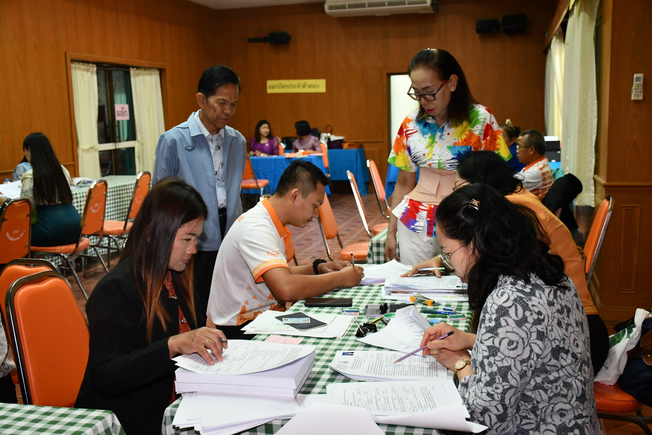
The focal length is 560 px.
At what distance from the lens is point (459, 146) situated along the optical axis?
248 cm

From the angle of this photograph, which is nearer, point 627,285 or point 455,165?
point 455,165

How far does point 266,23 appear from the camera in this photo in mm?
10562

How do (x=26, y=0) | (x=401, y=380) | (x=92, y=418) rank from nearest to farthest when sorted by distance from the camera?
(x=92, y=418), (x=401, y=380), (x=26, y=0)

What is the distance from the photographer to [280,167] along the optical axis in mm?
8312

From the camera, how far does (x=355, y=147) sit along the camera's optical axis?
9.88 metres

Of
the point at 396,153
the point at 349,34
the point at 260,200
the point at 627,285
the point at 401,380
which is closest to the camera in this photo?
the point at 401,380

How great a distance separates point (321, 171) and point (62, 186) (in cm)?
313

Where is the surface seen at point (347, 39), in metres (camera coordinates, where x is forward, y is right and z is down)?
(10.23, 0.39, -3.23)

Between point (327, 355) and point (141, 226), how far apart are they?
0.60 meters

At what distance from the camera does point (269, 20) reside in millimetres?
10539

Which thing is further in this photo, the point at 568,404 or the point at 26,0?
the point at 26,0

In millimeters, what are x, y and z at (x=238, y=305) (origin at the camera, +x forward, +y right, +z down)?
(2139, -334, 332)

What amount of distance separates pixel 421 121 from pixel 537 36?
7.79 m

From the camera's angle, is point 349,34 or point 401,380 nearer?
point 401,380

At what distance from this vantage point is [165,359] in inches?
54.0

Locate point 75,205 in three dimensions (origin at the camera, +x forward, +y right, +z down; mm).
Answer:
(5438, -2415, -117)

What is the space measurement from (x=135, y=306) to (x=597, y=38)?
5.14 meters

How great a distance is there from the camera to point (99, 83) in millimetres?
7715

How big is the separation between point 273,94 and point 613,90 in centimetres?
774

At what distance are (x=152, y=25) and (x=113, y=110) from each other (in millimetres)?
1735

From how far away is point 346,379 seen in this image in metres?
1.34

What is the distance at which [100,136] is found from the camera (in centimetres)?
776
